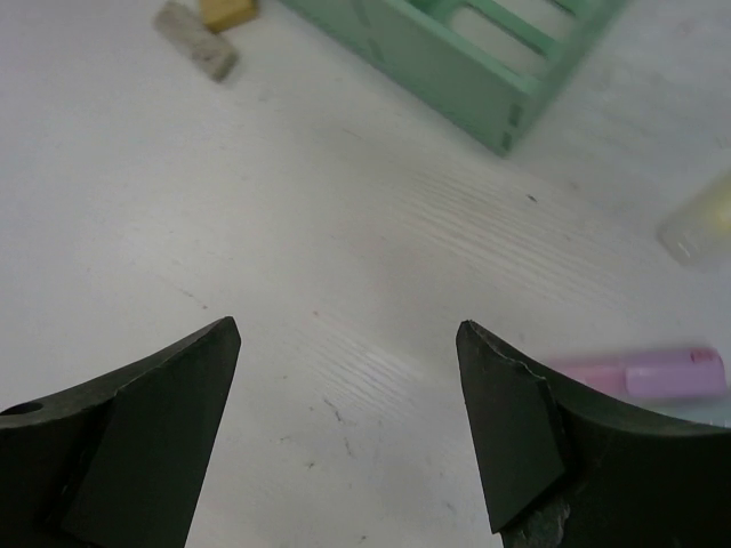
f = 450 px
| sensor-to-pixel (274, 501) distance (m) | 0.27 |
| depth of pixel (160, 175) (m) | 0.28 |
| camera-to-pixel (447, 507) distance (m) | 0.25 |
| measured depth of pixel (393, 143) (m) | 0.25 |
| pixel (507, 106) observed depth (m) | 0.17 |
